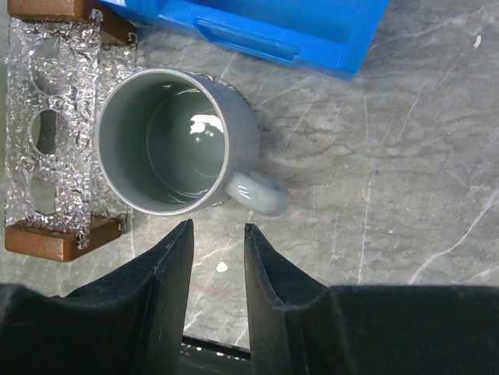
(1) How far would the fingers have to move in a straight line to touch the grey ceramic mug @ 178,138? Answer in a sentence.
Solution: The grey ceramic mug @ 178,138 is 0.160 m away.
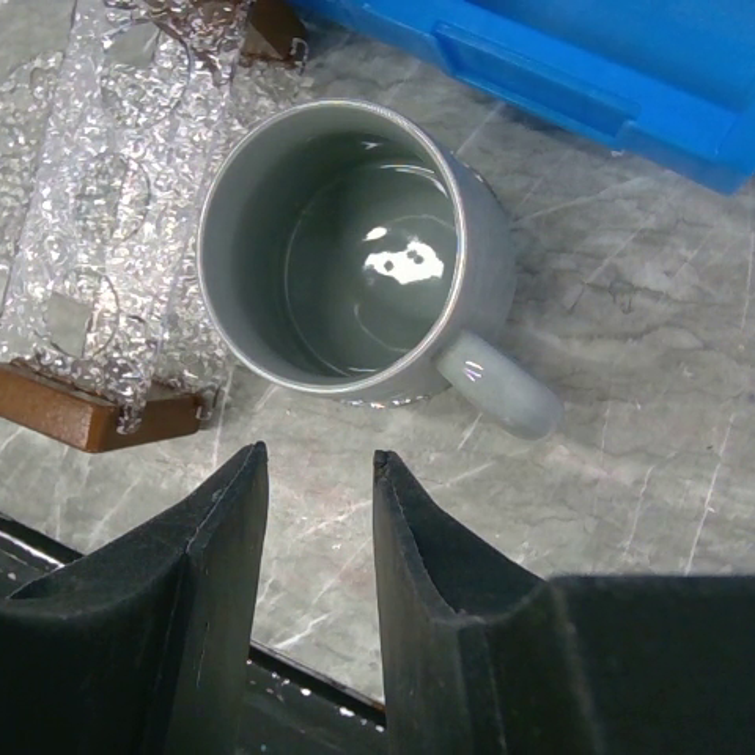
(2) How far would the fingers have to move in a straight line to touch the grey ceramic mug? Answer in a sentence.
Solution: The grey ceramic mug is 0.161 m away.
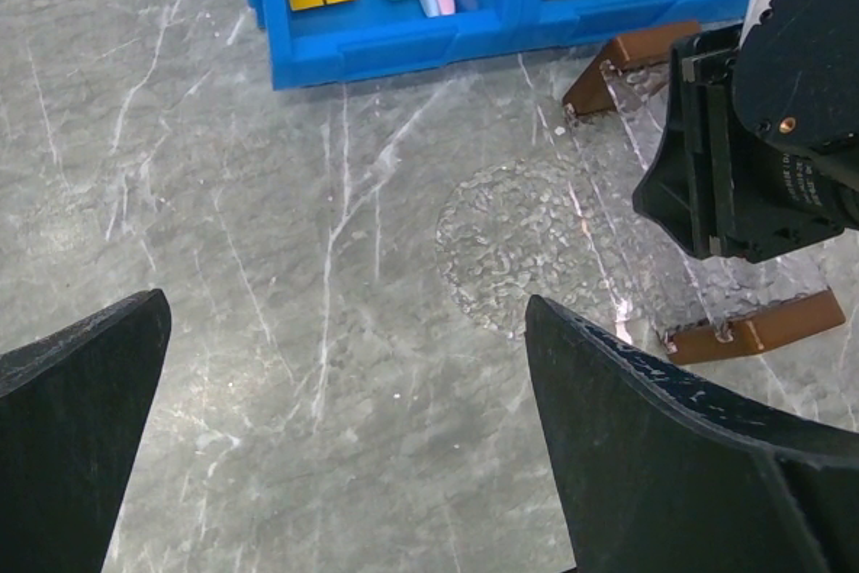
(3) How far would the fingers have to move in a straight line to touch the blue bin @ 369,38? Answer in a sentence.
Solution: The blue bin is 0.252 m away.
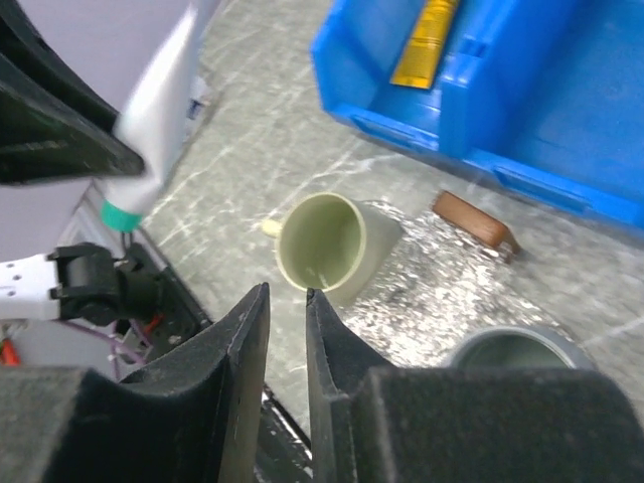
(4) How far would the fingers have to move in a straight line to touch the blue bin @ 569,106? Answer in a sentence.
Solution: The blue bin is 0.358 m away.
